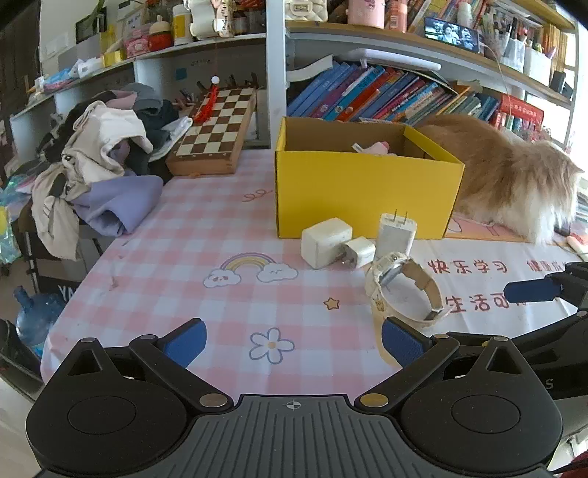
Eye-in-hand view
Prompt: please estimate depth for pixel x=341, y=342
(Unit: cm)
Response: approximately 23.7 cm

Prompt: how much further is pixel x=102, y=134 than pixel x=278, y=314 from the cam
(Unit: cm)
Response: approximately 9.3 cm

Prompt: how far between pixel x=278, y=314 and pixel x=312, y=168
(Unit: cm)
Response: approximately 16.1 cm

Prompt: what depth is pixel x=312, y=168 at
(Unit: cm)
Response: approximately 29.6 cm

